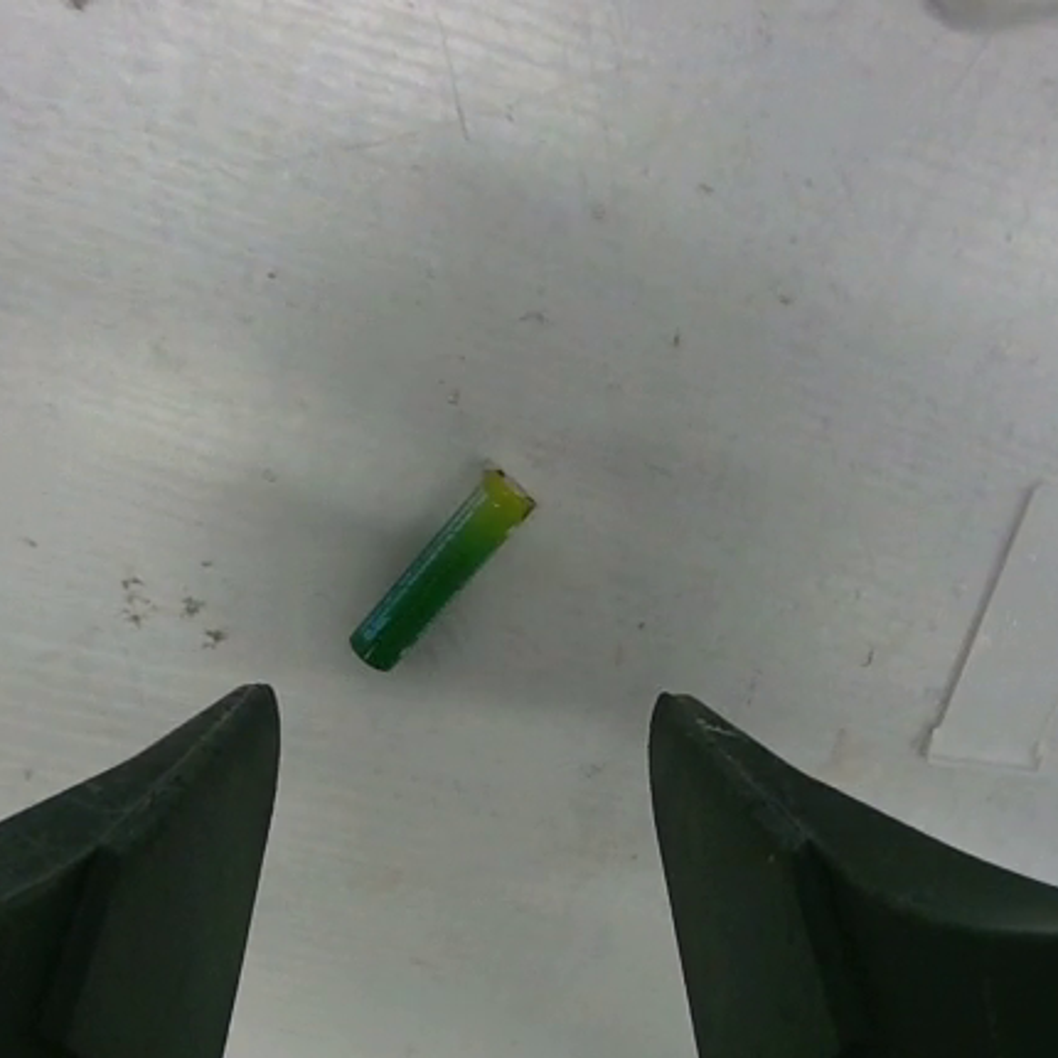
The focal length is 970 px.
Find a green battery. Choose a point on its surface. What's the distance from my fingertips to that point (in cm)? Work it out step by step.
Where the fingertips would meet: pixel (460, 709), depth ≈ 14.9 cm
Green battery: pixel (498, 505), depth ≈ 17.5 cm
Ahead = object depth - fingertip depth = 17.5 - 14.9 = 2.6 cm
Right of the fingertips ≈ 0.6 cm
Down from the fingertips ≈ -3.3 cm
Distance = √(ahead² + right² + down²) = √(2.6² + 0.6² + (-3.3)²) = 4.2 cm
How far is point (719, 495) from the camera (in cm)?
18.2
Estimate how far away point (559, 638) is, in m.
0.192
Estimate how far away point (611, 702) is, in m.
0.198
